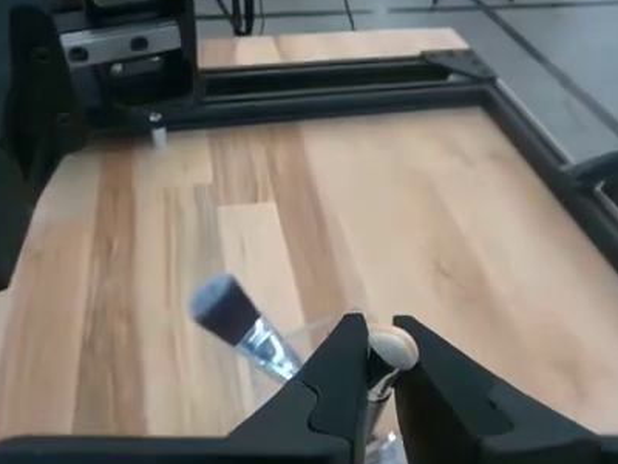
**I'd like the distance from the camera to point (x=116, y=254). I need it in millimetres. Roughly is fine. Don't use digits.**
three hundred forty millimetres

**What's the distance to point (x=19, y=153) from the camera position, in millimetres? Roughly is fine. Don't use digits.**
one hundred forty-two millimetres

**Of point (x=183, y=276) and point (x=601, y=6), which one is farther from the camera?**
point (x=601, y=6)

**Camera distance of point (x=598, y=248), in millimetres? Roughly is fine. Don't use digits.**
three hundred fifty-seven millimetres

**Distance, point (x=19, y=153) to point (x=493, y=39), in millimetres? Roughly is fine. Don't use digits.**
two thousand seven hundred ninety-two millimetres

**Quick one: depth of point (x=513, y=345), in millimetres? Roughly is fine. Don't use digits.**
two hundred ninety-eight millimetres

